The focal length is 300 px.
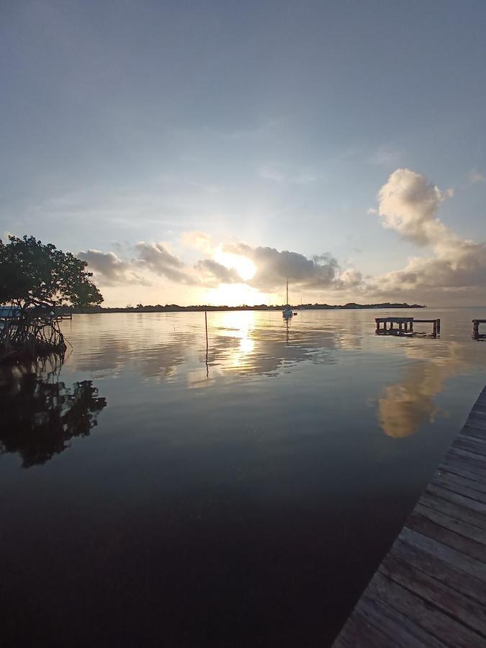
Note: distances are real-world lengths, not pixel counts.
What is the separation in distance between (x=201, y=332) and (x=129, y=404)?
2045 inches

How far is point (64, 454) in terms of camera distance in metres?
10.6

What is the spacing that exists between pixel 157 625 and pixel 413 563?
13.5 feet

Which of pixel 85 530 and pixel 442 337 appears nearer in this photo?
pixel 85 530

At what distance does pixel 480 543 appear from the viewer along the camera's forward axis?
498cm

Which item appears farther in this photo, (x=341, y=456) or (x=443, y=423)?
(x=443, y=423)

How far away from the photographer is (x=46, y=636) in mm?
4543

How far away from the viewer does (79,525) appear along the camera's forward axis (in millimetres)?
6934

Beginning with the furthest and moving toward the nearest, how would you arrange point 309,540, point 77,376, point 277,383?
point 77,376 → point 277,383 → point 309,540

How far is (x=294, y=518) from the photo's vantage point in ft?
23.1

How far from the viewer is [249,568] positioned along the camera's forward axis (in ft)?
18.6

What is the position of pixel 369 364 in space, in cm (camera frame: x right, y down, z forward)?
(1103, 356, 2636)

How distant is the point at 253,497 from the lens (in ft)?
25.9

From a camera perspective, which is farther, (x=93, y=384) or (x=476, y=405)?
(x=93, y=384)

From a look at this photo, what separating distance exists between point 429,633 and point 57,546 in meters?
6.70

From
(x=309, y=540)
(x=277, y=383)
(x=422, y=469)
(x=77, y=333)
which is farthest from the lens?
(x=77, y=333)

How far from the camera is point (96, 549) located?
6.19 meters

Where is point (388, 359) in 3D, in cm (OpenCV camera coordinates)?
(1402, 344, 2905)

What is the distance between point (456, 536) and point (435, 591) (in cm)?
145

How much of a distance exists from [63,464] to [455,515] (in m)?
10.9

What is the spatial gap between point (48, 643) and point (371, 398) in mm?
15360

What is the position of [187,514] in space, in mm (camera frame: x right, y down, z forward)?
(-1335, 4586, 7254)

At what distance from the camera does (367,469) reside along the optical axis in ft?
30.3
